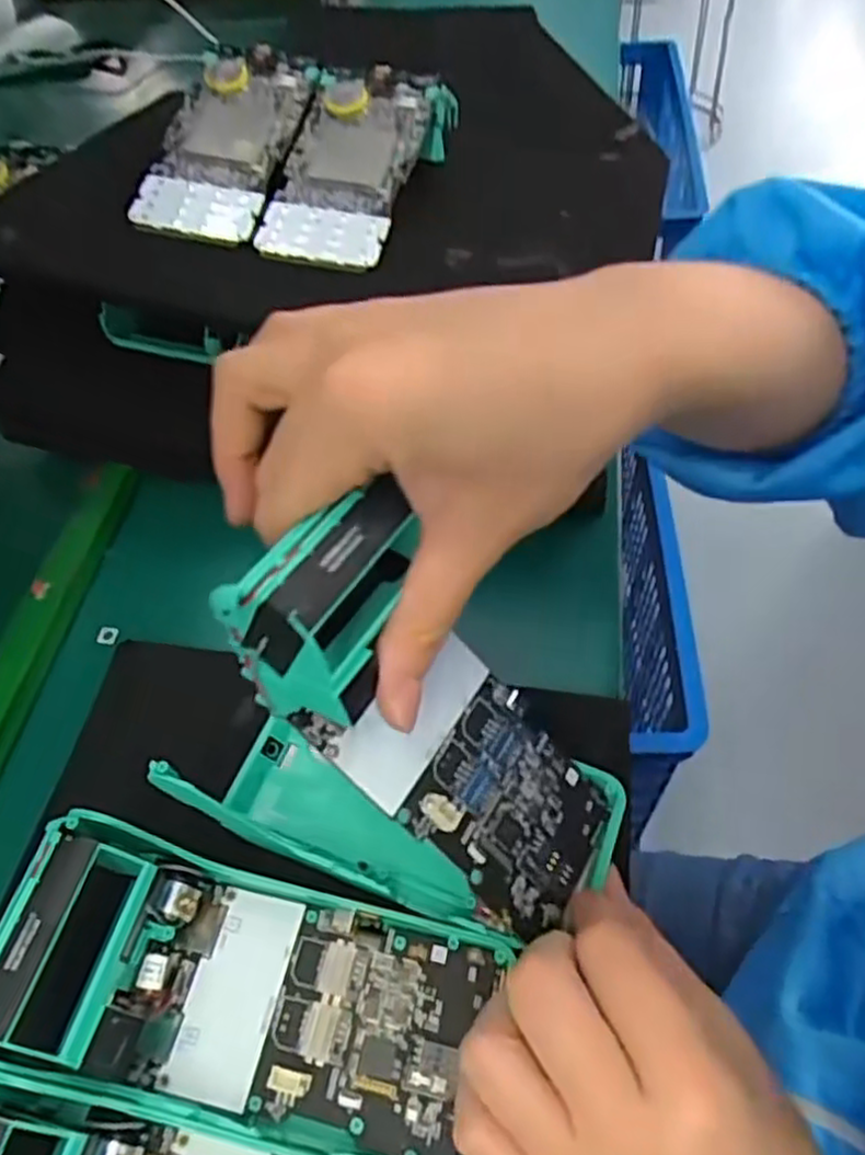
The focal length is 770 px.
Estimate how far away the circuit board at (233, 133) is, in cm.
41.3
